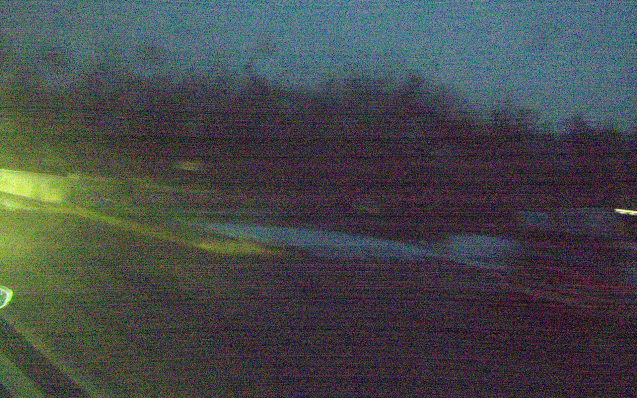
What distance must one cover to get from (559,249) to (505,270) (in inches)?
30.8

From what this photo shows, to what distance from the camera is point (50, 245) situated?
6.05m

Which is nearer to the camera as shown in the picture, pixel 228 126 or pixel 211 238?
pixel 211 238

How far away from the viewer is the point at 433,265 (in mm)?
8877

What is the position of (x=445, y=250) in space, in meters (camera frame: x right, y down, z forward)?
(4.77, 1.54, 12.45)

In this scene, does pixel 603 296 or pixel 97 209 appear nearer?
pixel 603 296

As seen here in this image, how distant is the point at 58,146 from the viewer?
40.4 m

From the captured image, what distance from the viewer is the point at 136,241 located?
7879 mm

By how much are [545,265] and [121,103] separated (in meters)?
11.5

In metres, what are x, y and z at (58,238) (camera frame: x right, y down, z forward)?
(-5.23, 0.58, 6.55)

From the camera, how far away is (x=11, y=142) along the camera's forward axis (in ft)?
85.3

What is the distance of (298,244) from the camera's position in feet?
29.1

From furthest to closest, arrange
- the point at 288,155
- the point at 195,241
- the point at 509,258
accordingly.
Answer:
the point at 288,155, the point at 195,241, the point at 509,258

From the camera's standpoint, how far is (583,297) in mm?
4400

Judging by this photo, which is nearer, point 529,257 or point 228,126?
point 529,257

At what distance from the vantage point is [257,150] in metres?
14.2

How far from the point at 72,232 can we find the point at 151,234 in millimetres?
1579

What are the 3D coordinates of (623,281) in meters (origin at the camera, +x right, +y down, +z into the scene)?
(4.01, 0.94, 4.33)

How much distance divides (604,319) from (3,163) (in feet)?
119

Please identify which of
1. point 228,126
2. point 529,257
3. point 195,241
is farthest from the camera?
point 228,126

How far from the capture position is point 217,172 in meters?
7.23

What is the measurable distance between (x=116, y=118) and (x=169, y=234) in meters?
4.79

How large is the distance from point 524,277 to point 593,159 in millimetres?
49247
